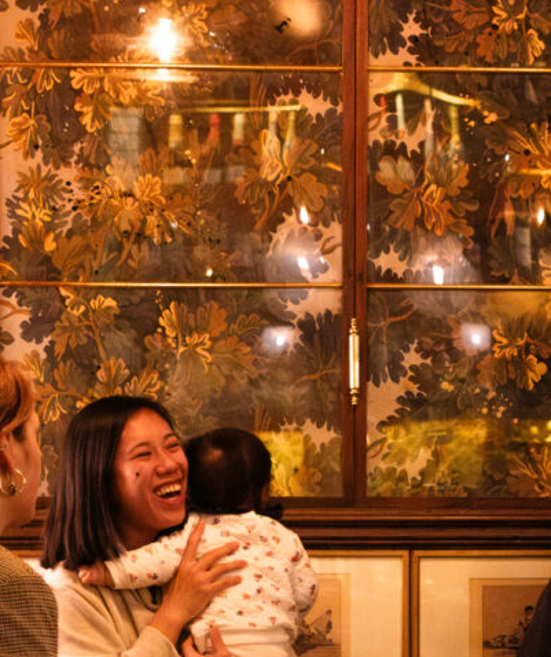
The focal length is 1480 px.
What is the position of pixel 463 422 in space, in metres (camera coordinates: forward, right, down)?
(4.44, 0.57, 0.28)

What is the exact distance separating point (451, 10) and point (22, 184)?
139 centimetres

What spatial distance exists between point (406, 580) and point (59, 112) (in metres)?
1.74

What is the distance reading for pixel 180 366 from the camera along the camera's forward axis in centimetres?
448

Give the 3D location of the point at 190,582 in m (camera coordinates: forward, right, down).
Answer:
(3.36, -0.20, 0.58)

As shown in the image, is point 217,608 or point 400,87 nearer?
point 217,608

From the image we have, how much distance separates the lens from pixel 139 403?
358 cm

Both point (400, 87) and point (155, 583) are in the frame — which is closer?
point (155, 583)

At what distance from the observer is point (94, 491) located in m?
3.47

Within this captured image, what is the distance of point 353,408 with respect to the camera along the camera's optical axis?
4.43 metres

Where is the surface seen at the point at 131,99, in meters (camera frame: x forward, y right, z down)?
(4.54, -0.43, -0.68)

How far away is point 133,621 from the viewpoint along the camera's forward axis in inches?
135

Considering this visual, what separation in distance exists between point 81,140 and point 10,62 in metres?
0.31

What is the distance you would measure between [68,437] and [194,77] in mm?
1433

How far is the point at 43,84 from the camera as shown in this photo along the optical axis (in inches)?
179

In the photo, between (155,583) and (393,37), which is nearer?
(155,583)

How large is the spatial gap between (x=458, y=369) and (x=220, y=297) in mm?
748

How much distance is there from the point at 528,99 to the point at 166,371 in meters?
1.36

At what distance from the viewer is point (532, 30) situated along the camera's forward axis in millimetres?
4508

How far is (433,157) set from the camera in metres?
4.49

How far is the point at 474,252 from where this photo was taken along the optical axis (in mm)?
4472
